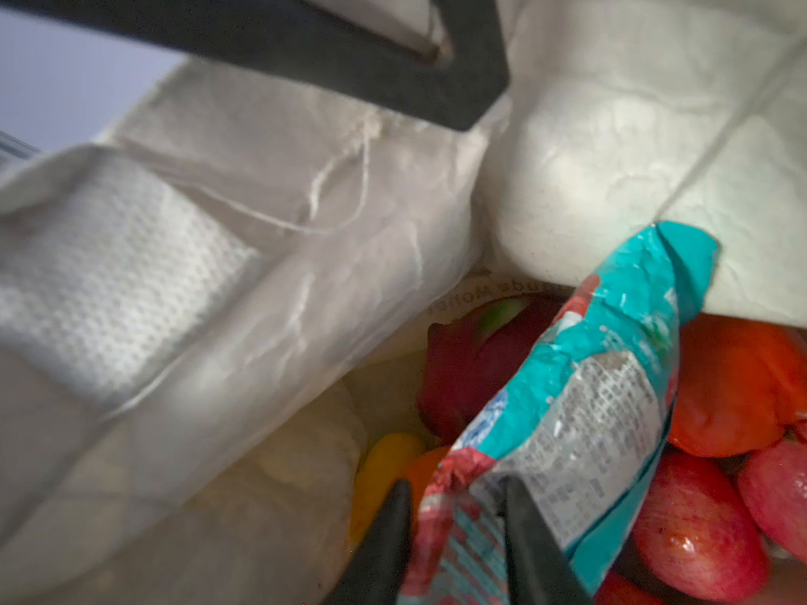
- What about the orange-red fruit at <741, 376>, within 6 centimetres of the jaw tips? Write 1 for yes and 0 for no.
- 0
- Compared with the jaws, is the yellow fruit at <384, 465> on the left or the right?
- Left, judging by the image.
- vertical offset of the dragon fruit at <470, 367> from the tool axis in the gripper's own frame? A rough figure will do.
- It's 1 inch down.
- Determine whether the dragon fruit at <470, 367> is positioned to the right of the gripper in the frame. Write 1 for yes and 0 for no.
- 1
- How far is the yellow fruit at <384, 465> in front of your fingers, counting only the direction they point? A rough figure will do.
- 3 inches ahead.
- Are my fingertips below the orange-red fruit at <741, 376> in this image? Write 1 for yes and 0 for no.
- 1.
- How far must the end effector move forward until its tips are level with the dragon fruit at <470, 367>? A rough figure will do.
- Approximately 4 inches.
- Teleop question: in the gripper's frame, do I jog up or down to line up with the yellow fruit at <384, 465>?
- Go down.
